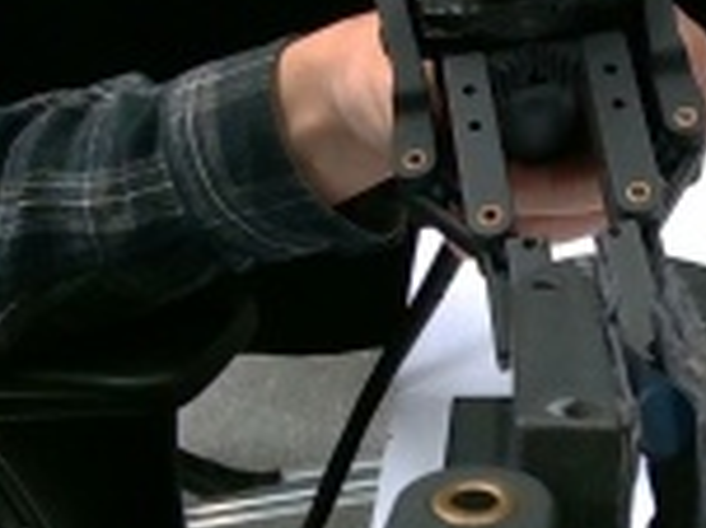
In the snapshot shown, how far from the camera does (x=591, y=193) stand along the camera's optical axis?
0.860 ft

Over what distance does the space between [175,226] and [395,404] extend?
0.124 meters

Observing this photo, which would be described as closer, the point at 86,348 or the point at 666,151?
the point at 666,151

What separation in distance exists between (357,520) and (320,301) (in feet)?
1.000

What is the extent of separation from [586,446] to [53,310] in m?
0.388

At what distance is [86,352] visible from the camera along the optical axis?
1.539 feet

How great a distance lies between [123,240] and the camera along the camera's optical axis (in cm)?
40.1

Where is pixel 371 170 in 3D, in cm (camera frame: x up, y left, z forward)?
(3.2, -0.8, 35.2)

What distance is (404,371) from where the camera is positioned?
47.5cm

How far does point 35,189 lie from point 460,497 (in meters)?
0.351

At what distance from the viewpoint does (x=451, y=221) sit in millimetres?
220

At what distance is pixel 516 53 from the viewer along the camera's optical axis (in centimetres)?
23.9

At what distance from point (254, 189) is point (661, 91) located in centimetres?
18.1

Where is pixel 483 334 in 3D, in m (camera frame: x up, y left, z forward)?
(-0.033, -0.062, 0.476)

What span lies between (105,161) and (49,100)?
4.2cm

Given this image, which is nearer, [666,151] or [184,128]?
[666,151]

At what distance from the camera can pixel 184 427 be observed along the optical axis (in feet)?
5.267

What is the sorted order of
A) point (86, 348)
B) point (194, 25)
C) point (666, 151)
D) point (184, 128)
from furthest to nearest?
point (194, 25) > point (86, 348) > point (184, 128) > point (666, 151)

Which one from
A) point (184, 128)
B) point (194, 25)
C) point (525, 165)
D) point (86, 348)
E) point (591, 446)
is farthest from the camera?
point (194, 25)

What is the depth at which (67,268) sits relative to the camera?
414mm

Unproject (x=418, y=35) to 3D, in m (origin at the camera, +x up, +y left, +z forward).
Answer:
(0.054, -0.016, 0.241)

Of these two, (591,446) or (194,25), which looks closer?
(591,446)

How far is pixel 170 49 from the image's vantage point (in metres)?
1.151
